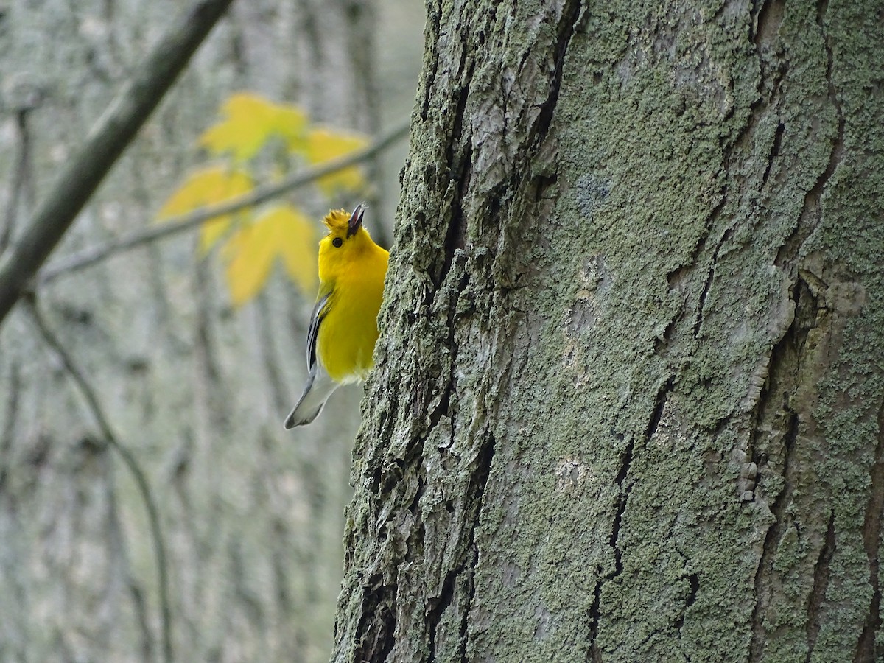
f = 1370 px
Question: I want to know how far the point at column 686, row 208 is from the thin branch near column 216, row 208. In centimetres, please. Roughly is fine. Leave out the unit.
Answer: 36

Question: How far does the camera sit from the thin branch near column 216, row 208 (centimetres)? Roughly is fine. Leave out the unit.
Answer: 79

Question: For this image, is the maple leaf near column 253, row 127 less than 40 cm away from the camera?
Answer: No

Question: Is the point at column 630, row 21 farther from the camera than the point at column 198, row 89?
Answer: No

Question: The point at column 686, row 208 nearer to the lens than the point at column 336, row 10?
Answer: Yes

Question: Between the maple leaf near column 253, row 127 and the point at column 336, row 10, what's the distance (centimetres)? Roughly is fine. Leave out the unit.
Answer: 25

